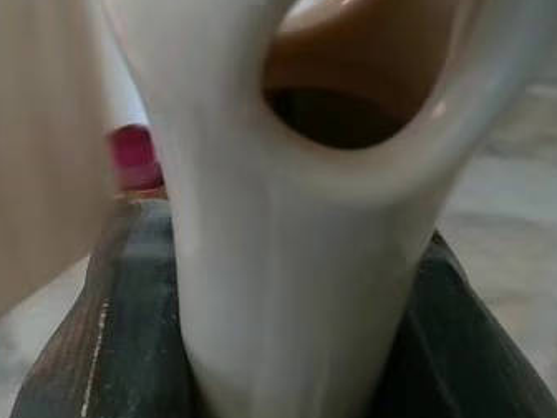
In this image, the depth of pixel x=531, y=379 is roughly 2.7 inches.
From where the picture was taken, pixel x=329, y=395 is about 2.6 inches away.
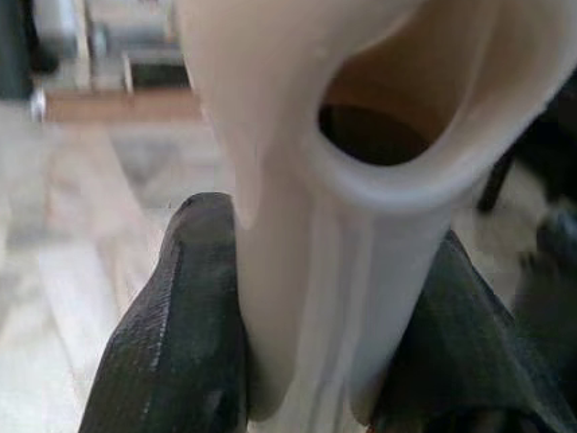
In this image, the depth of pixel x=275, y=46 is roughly 2.1 inches.
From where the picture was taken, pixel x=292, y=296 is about 2.3 inches away.
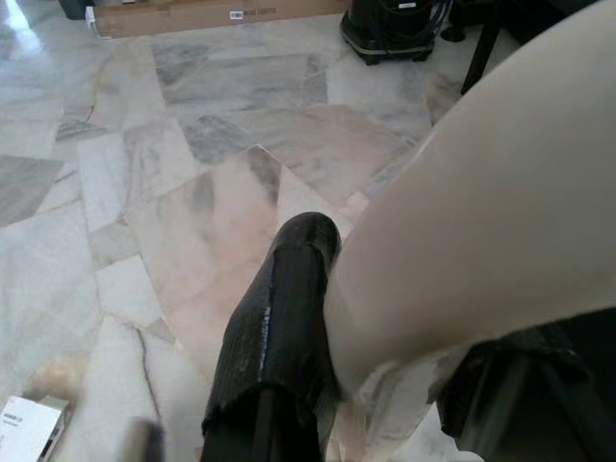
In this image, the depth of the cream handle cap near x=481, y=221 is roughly 2.4 inches.
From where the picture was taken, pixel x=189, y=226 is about 36.4 inches away.
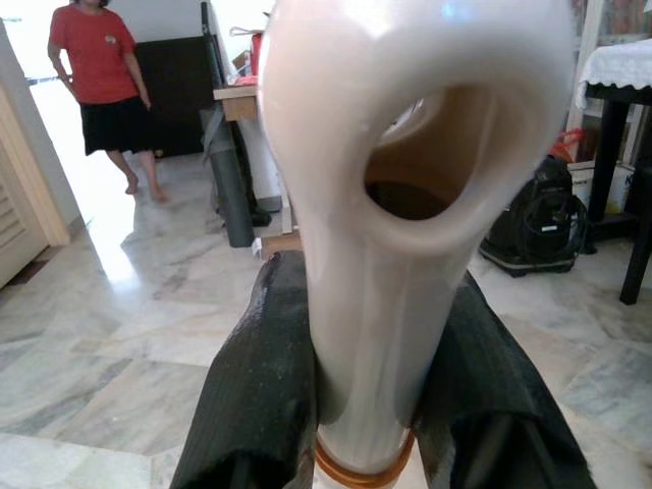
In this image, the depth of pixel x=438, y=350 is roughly 2.7 inches.
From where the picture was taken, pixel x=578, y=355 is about 43.3 inches away.
